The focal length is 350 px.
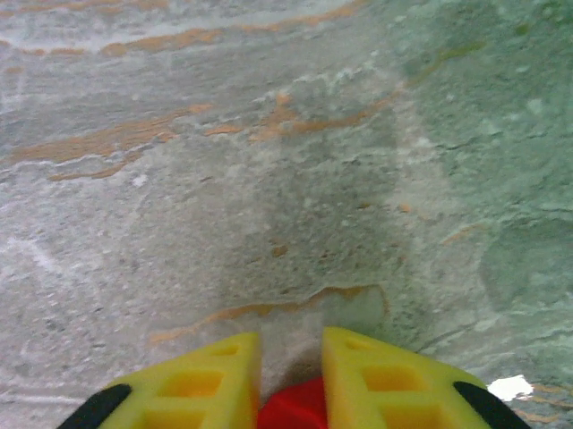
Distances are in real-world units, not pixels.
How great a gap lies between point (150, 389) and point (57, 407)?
71 millimetres

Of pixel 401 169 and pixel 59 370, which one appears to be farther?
pixel 59 370

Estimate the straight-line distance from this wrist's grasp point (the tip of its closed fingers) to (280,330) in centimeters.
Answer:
0.5

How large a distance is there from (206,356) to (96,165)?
58 millimetres

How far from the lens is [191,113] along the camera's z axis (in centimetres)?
8.8

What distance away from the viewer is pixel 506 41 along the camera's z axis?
77 mm

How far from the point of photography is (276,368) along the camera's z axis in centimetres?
9.7

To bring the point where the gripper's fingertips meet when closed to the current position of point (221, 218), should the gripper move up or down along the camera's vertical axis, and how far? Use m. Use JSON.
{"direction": "up", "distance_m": 0.034}

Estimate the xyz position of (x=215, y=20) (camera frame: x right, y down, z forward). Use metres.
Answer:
(-0.017, -0.047, 0.084)

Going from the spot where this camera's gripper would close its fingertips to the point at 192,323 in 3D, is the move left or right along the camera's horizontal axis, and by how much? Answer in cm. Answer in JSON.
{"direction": "left", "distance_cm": 2.8}

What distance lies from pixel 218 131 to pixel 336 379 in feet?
0.208

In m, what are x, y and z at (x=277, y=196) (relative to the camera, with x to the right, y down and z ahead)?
(-0.002, -0.005, 0.089)

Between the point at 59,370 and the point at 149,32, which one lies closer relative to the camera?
the point at 149,32

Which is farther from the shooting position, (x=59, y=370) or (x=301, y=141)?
(x=59, y=370)

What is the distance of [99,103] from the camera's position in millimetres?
91

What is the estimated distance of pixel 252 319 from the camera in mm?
96

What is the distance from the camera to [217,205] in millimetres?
91

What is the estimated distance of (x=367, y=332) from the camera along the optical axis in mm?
92

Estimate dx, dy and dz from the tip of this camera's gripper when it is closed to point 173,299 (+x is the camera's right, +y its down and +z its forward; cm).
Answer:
(-3.3, -1.2, 0.4)

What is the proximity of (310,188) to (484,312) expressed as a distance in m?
0.054

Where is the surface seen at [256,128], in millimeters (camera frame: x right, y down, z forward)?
(-8, -22, 87)

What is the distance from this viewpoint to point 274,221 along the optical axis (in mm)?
90

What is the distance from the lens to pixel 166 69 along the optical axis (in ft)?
0.286

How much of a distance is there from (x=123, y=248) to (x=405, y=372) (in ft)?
0.255

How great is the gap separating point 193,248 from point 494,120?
3.17 inches
